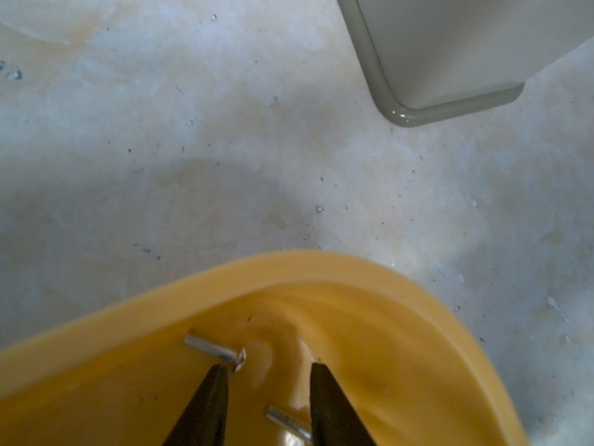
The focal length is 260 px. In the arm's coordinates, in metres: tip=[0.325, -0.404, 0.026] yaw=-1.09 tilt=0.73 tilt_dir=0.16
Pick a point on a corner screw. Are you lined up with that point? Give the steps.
Corner screw: at (213, 353)
Where the gripper would land, going straight down: (274, 369)
Error right in the picture ≈ -0.024 m
Error up in the picture ≈ 0.007 m
Picture right, in the arm's axes = (cos(yaw), sin(yaw)) = (cos(-1.09), sin(-1.09)) = (0.462, -0.887)
Picture up, in the arm's axes = (-sin(yaw), cos(yaw)) = (0.887, 0.462)
Move = error right × picture right + error up × picture up = -0.024 × (0.462, -0.887) + 0.007 × (0.887, 0.462) = (-0.005, 0.025) m
New position = tip + move = (0.325, -0.404) + (-0.005, 0.025) = (0.320, -0.379) m
Length of the move = √((-0.005)² + 0.025²) = 0.025 m
Lined up (within 0.02 m)? 0.025 ≥ 0.02, so no
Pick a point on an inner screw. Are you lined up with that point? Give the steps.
Inner screw: at (288, 424)
Where the gripper would land, going straight down: (274, 369)
Error right in the picture ≈ 0.006 m
Error up in the picture ≈ -0.019 m
Picture right, in the arm's axes = (cos(yaw), sin(yaw)) = (cos(-1.09), sin(-1.09)) = (0.462, -0.887)
Picture up, in the arm's axes = (-sin(yaw), cos(yaw)) = (0.887, 0.462)
Move = error right × picture right + error up × picture up = 0.006 × (0.462, -0.887) + (-0.019) × (0.887, 0.462) = (-0.014, -0.014) m
New position = tip + move = (0.325, -0.404) + (-0.014, -0.014) = (0.311, -0.418) m
Length of the move = √((-0.014)² + (-0.014)²) = 0.01980 m
Lined up (within 0.02 m)? 0.01980 < 0.02, so yes
